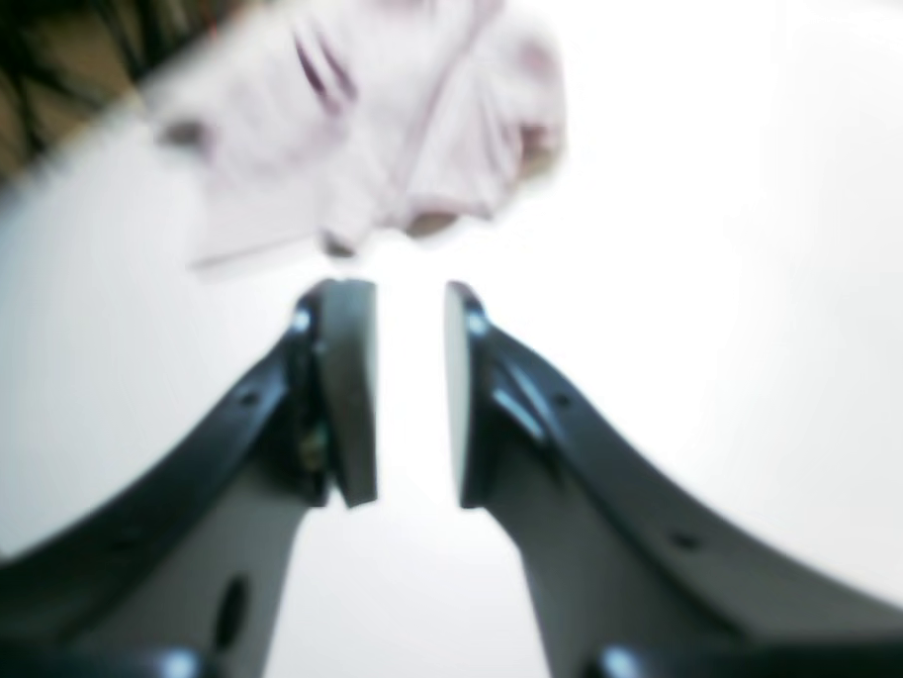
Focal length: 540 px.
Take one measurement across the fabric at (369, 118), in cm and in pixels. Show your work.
Physical span ~ 26.4 cm
Edge pixels: (204, 161), (560, 70)
Span in pixels = sqrt((560 - 204)**2 + (161 - 70)**2) = 367 px
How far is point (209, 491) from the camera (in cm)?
6.6
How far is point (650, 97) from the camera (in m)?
0.38
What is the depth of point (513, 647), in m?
0.22
